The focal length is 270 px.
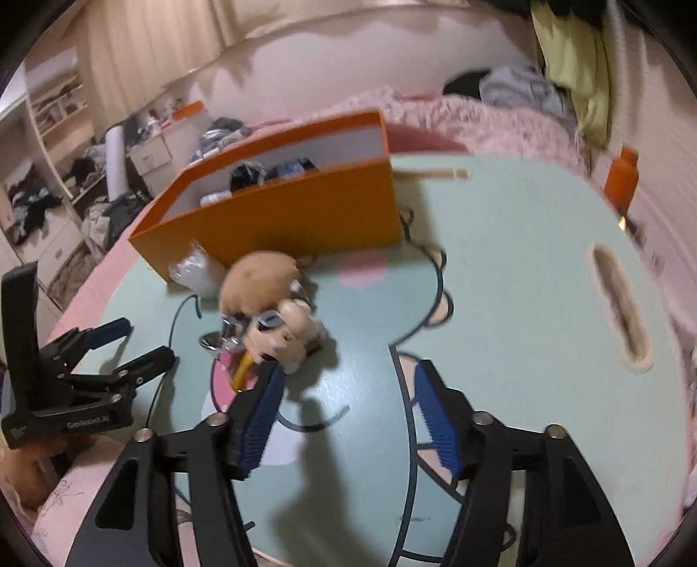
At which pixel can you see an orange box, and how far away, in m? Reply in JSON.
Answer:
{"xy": [283, 214], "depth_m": 0.181}

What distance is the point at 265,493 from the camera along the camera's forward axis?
0.121m

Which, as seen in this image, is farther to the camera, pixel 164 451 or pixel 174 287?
pixel 174 287

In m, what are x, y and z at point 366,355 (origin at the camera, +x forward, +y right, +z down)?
(0.156, 0.011, 0.029)

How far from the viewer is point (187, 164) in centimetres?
102.3

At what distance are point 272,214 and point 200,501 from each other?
0.178 metres

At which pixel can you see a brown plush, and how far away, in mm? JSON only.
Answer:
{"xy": [262, 279], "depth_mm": 168}

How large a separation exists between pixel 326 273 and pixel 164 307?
0.184 metres

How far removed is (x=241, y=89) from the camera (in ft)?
2.989

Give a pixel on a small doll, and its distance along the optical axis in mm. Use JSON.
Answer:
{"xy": [283, 336], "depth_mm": 143}

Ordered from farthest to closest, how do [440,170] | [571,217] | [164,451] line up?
[440,170]
[571,217]
[164,451]

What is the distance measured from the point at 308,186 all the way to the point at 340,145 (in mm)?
129

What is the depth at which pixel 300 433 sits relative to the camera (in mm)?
138

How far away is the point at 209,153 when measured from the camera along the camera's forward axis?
1.050m

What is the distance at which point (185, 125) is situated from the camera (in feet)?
2.946

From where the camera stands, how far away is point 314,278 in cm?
20.3

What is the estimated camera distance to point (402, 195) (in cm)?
23.1

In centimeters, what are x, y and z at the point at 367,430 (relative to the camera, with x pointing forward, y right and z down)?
(13.1, 1.1, 6.5)

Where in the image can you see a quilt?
[479,122]

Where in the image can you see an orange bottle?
[623, 179]

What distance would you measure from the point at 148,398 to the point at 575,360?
1.037 feet

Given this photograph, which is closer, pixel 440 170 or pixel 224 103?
pixel 440 170

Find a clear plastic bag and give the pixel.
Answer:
(196, 271)
